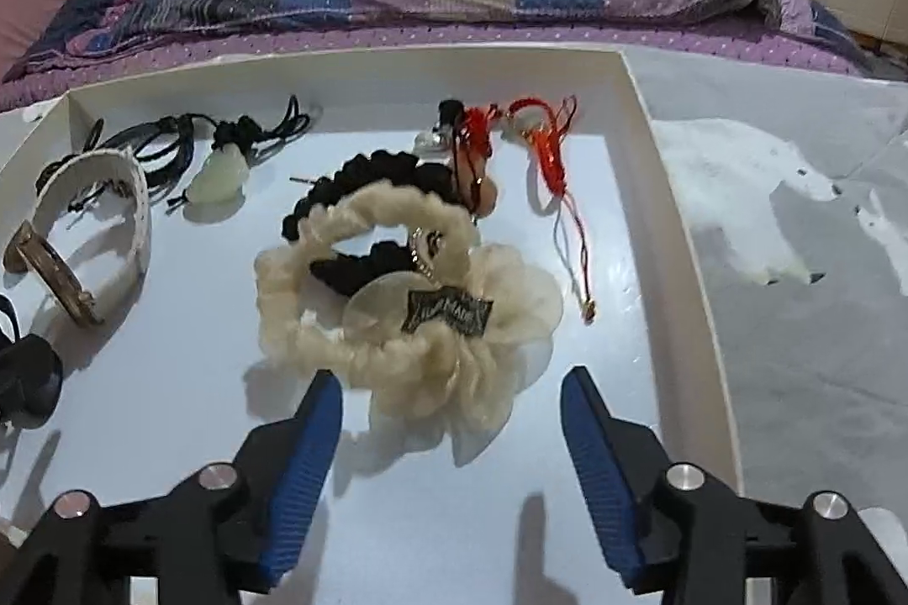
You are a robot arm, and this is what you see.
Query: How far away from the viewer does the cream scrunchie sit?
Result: 0.138 metres
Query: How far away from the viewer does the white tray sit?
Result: 0.122 metres
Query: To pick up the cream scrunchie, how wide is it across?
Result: 0.080 metres
